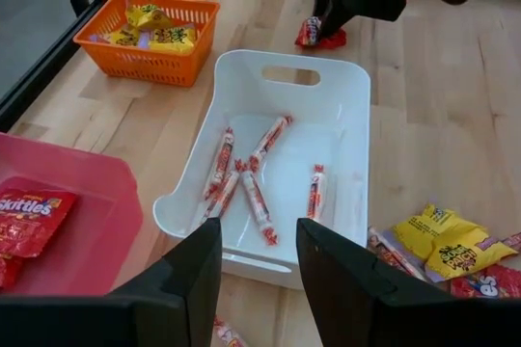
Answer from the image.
Input: If this photo were mirrored left-to-right, would the yellow packet near (467, 251) appear on the right or left of the red packet near (13, 226)?
Output: Left.
Input: If this photo were printed on thin paper and held up to a light, would the red packet near (13, 226) look to the right or left of the yellow packet near (467, 251) when seen from the front?
Output: Left.
